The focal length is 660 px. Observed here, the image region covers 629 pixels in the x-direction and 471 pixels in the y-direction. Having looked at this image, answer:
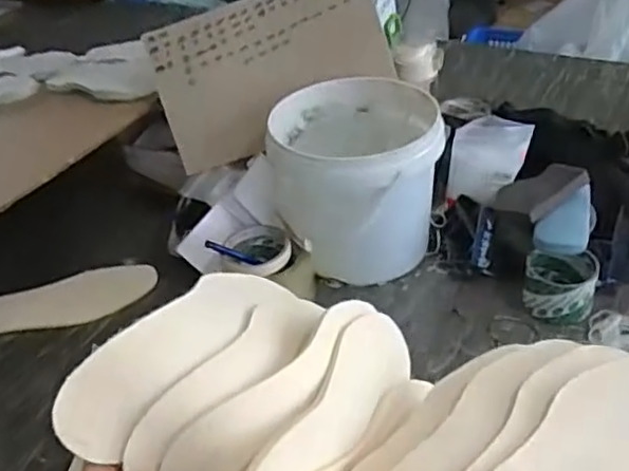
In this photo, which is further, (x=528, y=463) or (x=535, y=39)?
(x=535, y=39)

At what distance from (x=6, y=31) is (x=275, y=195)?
50.01 inches

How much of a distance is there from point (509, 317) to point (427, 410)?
1.100 feet

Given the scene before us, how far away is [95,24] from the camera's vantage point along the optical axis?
172.4cm

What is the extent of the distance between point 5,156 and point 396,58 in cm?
57.0

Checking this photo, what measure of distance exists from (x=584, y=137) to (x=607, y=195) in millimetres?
148

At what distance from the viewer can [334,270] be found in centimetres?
83.5

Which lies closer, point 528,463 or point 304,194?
point 528,463

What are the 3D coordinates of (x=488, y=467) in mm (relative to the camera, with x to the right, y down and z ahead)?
(105, 139, 394)

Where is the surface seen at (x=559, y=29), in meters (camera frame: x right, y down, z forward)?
(0.600, -0.506, 1.596)

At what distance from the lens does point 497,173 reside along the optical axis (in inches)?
32.66

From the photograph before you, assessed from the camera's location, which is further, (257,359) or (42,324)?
(42,324)

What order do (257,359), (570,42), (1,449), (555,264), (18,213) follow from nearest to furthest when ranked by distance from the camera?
(257,359) < (1,449) < (555,264) < (18,213) < (570,42)

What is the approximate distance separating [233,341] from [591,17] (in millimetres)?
1437

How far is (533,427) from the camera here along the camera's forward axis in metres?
0.423

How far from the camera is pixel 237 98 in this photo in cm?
91.3

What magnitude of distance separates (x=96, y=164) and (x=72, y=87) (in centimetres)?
15.5

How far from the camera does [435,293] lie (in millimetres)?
817

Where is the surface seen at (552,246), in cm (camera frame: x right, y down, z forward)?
(27.5, 1.3, 75.6)

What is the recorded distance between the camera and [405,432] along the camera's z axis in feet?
1.473

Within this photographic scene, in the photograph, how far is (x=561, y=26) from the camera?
1593 millimetres

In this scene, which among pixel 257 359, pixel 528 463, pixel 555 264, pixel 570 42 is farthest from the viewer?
pixel 570 42

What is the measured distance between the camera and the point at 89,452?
1.313 feet
